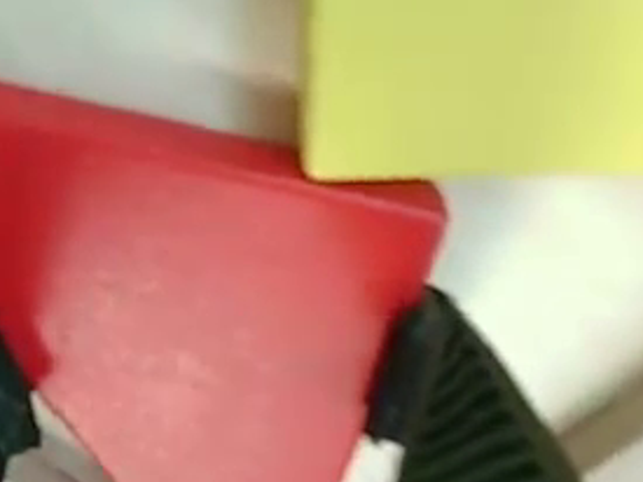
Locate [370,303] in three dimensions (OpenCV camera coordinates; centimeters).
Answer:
(0.5, 0.6, 10.8)

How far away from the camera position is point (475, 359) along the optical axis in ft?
0.336

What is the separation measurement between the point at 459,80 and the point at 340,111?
0.011m

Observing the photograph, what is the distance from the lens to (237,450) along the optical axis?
0.120 meters

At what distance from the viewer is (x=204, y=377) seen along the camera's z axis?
114mm

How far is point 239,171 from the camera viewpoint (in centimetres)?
10.0

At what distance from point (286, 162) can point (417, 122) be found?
0.044 ft

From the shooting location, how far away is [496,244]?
11.2cm

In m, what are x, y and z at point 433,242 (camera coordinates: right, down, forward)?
(0.011, 0.000, 0.104)

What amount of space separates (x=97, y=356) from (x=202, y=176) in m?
0.026

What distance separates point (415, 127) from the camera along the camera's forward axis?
97 millimetres

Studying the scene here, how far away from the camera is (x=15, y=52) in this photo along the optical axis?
0.313ft

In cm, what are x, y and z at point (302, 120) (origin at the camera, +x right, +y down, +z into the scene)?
(-0.2, -1.1, 9.7)

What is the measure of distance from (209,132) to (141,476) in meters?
0.043

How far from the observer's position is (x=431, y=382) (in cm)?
10.2

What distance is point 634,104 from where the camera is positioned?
9.7 centimetres

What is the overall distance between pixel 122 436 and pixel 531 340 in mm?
46

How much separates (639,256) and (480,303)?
17 millimetres
